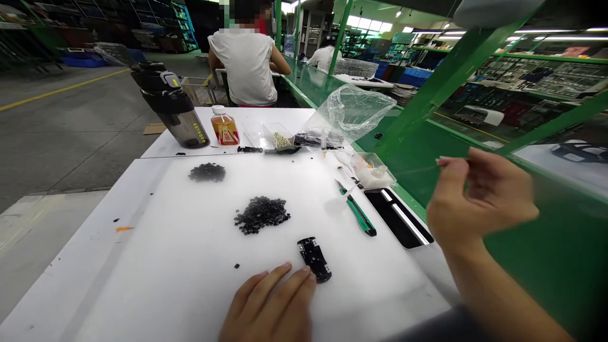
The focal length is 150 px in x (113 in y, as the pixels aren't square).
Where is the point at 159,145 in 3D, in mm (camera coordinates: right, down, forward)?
(-403, -94, 426)

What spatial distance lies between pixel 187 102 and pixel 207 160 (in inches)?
7.03

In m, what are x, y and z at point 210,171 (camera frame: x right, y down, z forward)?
(-0.199, 0.002, 0.333)

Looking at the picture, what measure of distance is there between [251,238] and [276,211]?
0.065m

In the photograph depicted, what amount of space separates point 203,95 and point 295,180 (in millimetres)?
2645

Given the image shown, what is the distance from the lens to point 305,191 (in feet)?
1.039

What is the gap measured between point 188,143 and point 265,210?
35.4cm

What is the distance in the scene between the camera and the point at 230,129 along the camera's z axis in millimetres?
410

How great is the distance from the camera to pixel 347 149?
49.1cm

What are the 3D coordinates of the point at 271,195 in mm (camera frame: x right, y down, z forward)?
(-56, 67, 301)

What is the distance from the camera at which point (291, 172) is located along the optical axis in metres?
0.356

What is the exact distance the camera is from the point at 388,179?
34.8 centimetres

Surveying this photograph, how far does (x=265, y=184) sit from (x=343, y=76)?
6.617 ft

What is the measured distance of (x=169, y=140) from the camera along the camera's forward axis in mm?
449

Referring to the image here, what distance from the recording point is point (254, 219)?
257 millimetres

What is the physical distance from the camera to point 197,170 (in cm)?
33.3

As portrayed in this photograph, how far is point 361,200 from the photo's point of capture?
0.308 meters
